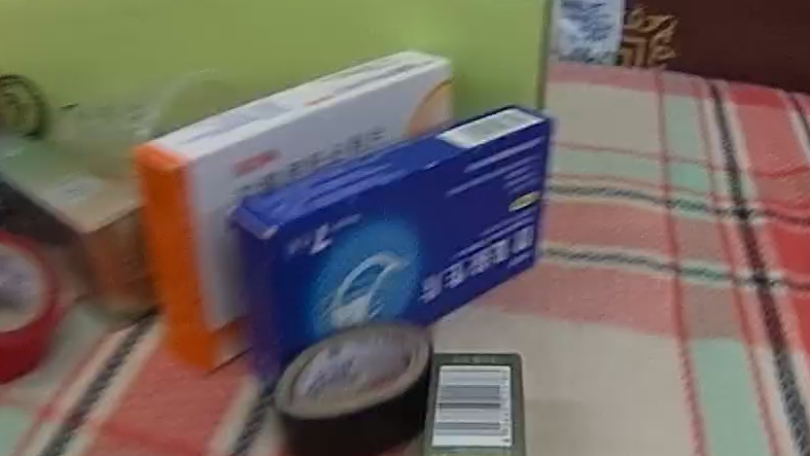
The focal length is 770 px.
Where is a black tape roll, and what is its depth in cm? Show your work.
Pixel: (350, 400)
Endpoints: (280, 418), (429, 371)
Apparent size = √((429 − 280)² + (418 − 371)²) = 156 px
Physical size ≈ 3.8 cm
Distance from the camera = focal length × physical size ÷ apparent size = 770 × 3.8 ÷ 156 = 18.8 cm
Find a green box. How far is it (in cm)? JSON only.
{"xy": [230, 5], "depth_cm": 25.3}
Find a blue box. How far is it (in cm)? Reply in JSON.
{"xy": [413, 229], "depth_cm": 21.3}
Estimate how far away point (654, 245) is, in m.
0.288
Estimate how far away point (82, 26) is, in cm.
26.3
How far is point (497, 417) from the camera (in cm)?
14.6
